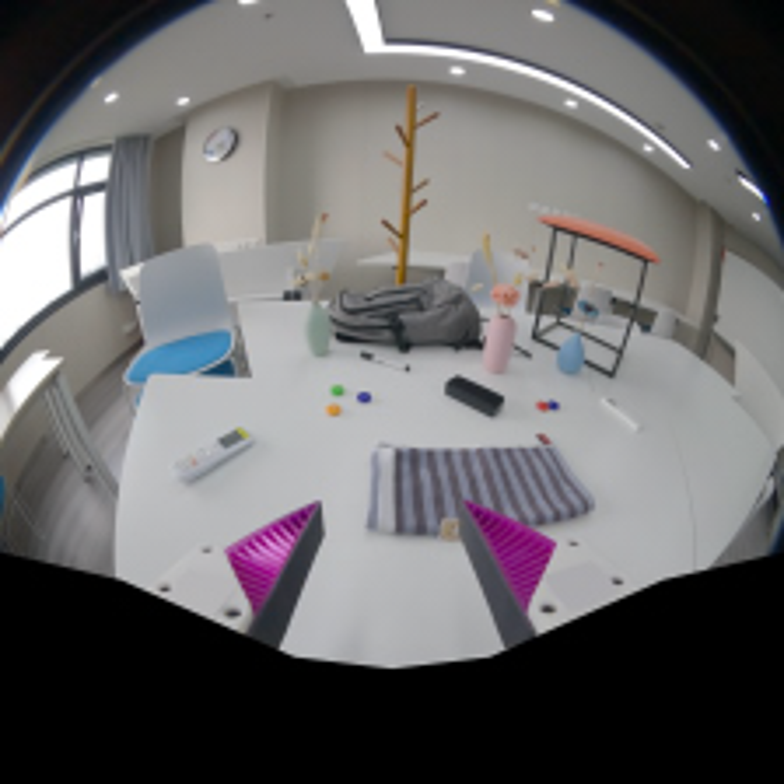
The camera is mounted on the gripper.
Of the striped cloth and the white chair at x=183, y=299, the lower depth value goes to the striped cloth.
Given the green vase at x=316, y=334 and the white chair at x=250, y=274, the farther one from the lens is the white chair.
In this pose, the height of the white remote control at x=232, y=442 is 3 cm.
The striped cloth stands 2 cm high.
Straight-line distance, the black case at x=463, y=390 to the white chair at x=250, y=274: 144 cm.
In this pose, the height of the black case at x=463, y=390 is 3 cm.
